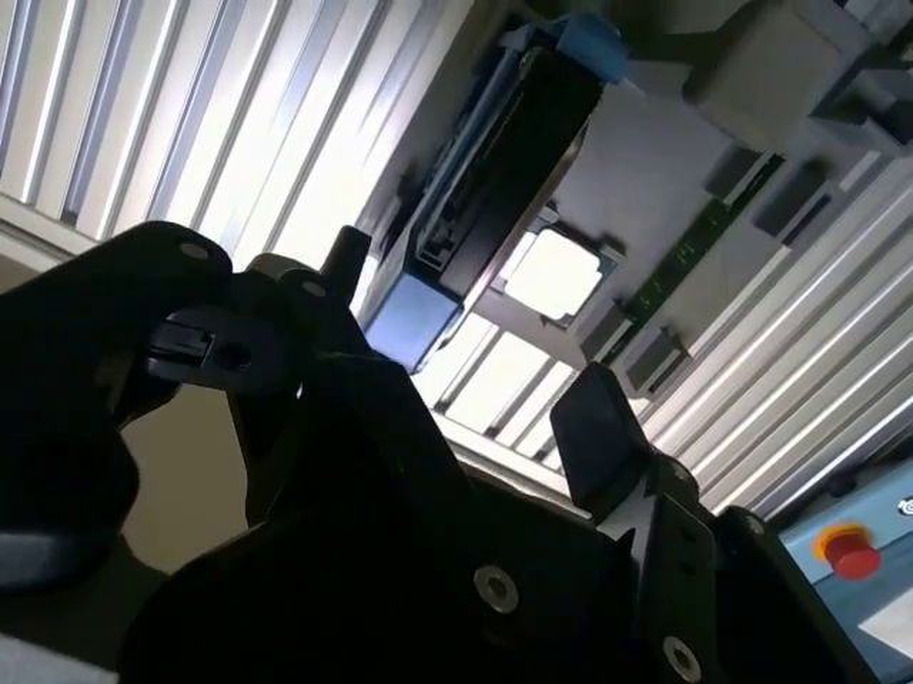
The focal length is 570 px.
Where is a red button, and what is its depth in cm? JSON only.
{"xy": [850, 555], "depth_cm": 36.3}
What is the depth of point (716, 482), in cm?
39.9
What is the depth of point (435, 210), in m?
0.157
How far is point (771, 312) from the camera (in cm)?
33.5
